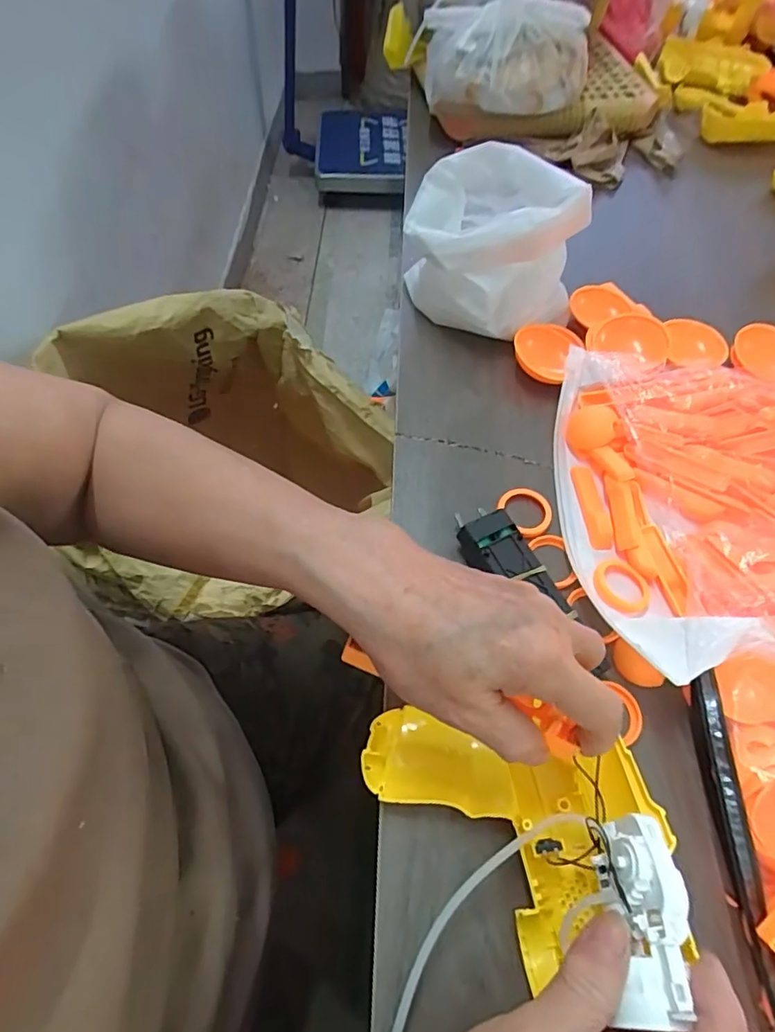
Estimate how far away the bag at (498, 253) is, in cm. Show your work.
Edges: (498, 143), (498, 340)
Actual span ~ 15.5 cm
Apparent span = 340 - 143 = 197 px
Focal length ~ 550 px
Depth = focal length * actual span / apparent span = 550 * 15.5 / 197 = 43.3 cm
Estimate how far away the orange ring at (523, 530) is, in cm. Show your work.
Edges: (507, 490), (546, 532)
Actual span ~ 3.8 cm
Apparent span = sqrt((546 - 507)**2 + (532 - 490)**2) = 57 px
Depth = focal length * actual span / apparent span = 550 * 3.8 / 57 = 36.7 cm
